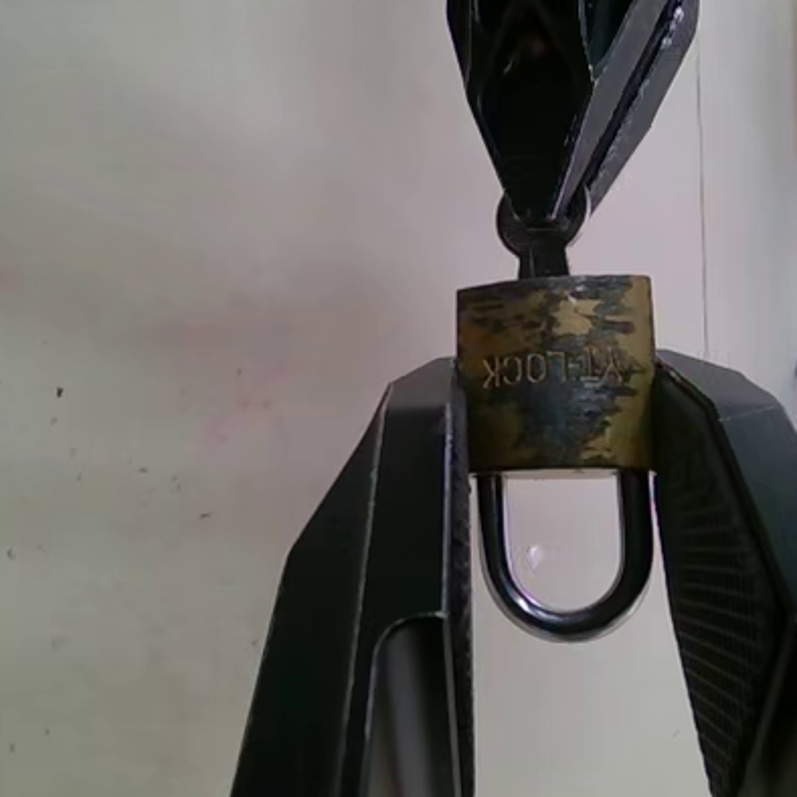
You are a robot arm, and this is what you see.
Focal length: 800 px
Query: Determine the physical width of the brass padlock. I need it in cm. Roughly is fine. Format: JSON
Result: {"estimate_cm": 2}
Query: What's the distance to the brass padlock from the camera position, in cm? Roughly is fine. Format: JSON
Result: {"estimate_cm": 9}
